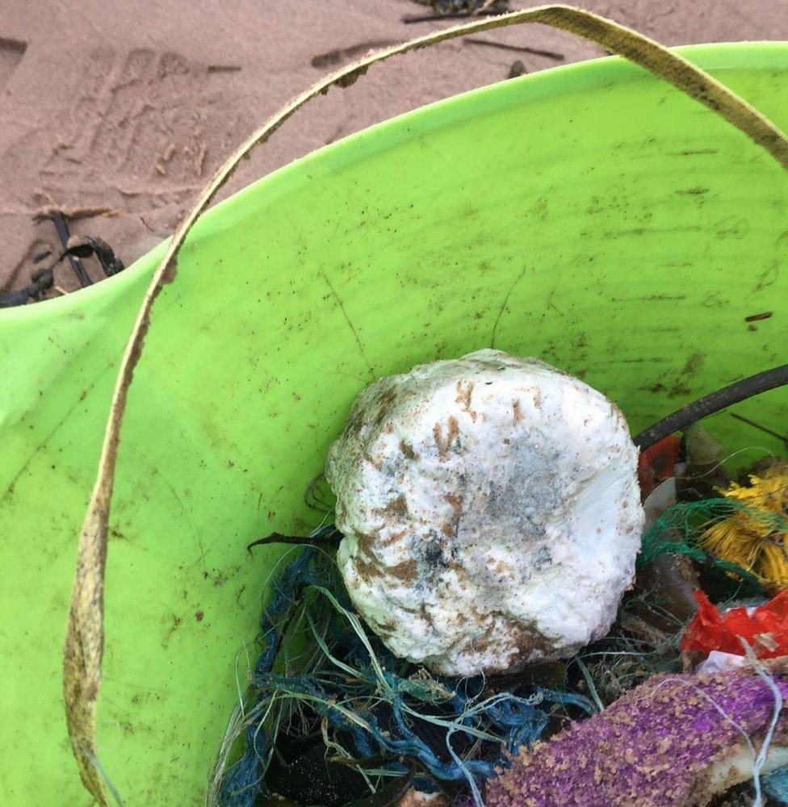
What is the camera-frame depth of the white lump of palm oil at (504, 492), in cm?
26.8
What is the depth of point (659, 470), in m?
0.336
